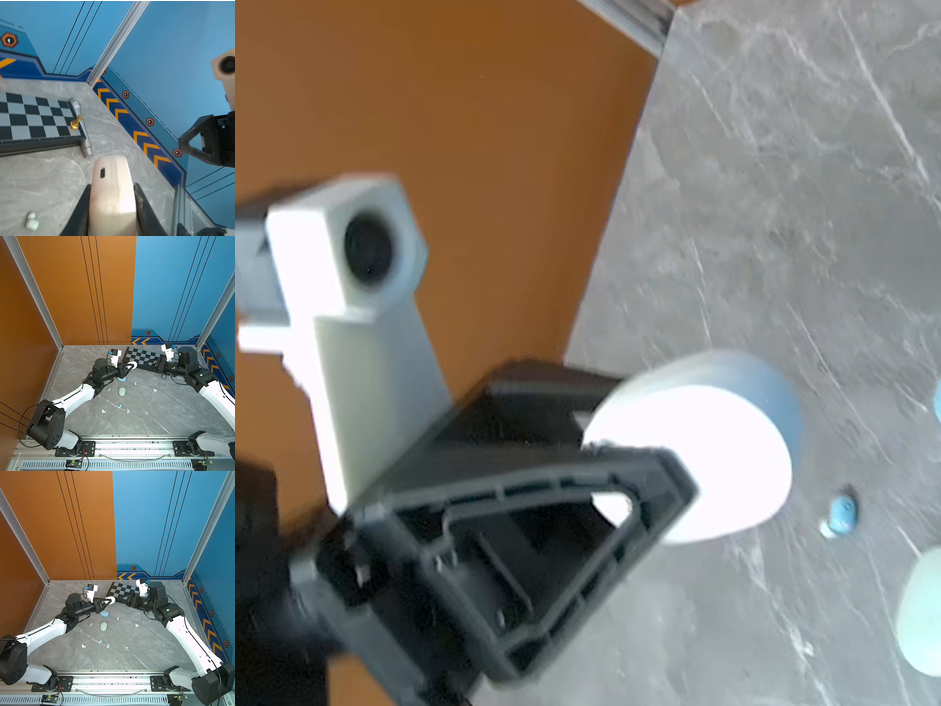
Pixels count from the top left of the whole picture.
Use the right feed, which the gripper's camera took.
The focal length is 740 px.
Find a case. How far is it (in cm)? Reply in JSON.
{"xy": [703, 452], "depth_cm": 17.9}
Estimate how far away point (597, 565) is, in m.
0.195
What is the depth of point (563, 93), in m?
0.832
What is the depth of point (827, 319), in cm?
51.7
